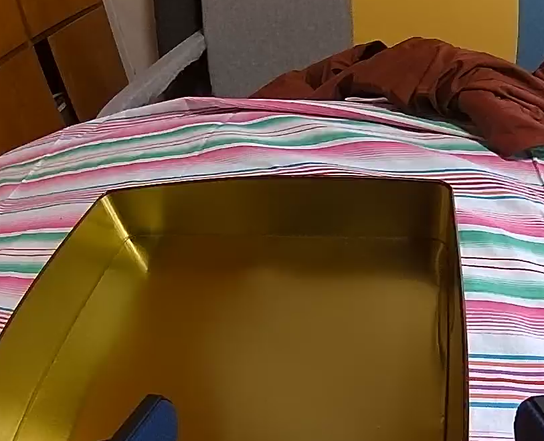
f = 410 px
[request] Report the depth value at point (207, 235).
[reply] 326 millimeters, roughly.
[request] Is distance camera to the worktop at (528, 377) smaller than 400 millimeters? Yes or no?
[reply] yes
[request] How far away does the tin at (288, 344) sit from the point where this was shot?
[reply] Close to 234 millimeters.
